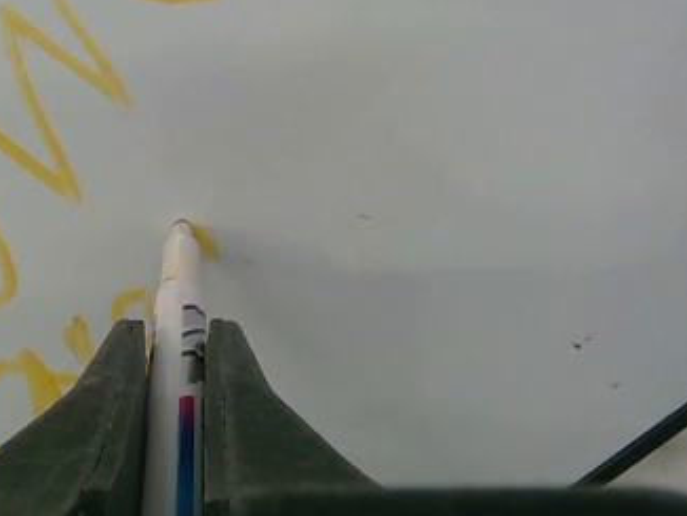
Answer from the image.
Find the distance between pixel 142,342 and the camera.
A) 13.4 cm
B) 60.1 cm
C) 28.4 cm
D) 127.4 cm
Answer:
A)
Depth reading at pixel 515,477?
A) 10.2 cm
B) 48.0 cm
C) 22.1 cm
Answer:
C)
The whiteboard at 487,41 is how far from the camera?
A) 18.7 cm
B) 28.2 cm
C) 12.3 cm
D) 42.7 cm
Answer:
A)
Depth to pixel 315,447, please.
A) 9.3 cm
B) 18.7 cm
Answer:
A)
Give the depth of pixel 546,300 relative to the camera.
A) 40.4 cm
B) 20.8 cm
Answer:
B)
For pixel 1,194 and pixel 513,340, which is farther from the camera?
A) pixel 513,340
B) pixel 1,194
Answer:
A)
what's the real distance the whiteboard at 487,41 to pixel 513,340
A) 26.6 cm
B) 7.2 cm
C) 51.2 cm
D) 13.8 cm
Answer:
B)
